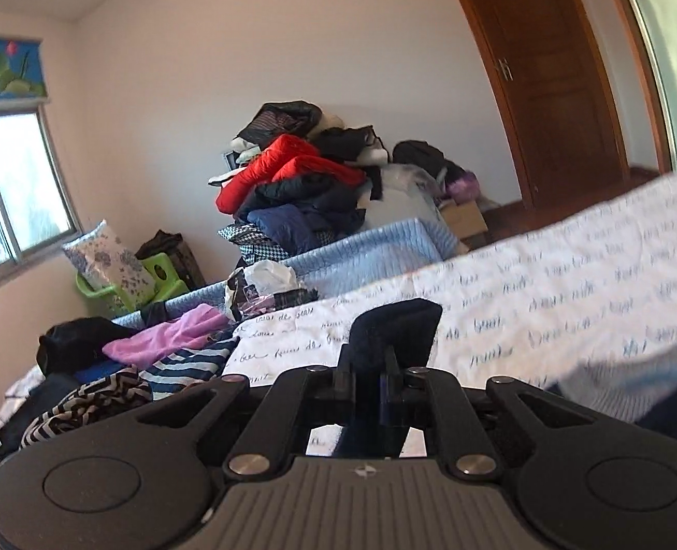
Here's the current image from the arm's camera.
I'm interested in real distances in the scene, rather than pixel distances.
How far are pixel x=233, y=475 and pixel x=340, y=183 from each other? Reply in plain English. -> The segment joining pixel x=233, y=475 and pixel x=340, y=183 has a length of 5.8 feet.
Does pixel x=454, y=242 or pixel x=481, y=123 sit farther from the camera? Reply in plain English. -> Between pixel x=454, y=242 and pixel x=481, y=123, the one lying at greater depth is pixel x=481, y=123.
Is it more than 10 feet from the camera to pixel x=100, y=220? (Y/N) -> N
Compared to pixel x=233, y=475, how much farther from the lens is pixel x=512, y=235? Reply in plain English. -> Compared with pixel x=233, y=475, pixel x=512, y=235 is farther from the lens by 6.5 feet.
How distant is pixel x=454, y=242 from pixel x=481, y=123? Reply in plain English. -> The Euclidean distance from pixel x=481, y=123 to pixel x=454, y=242 measures 5.2 feet.
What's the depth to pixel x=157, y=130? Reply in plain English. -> Relative to the camera, pixel x=157, y=130 sits at a depth of 7.6 feet.
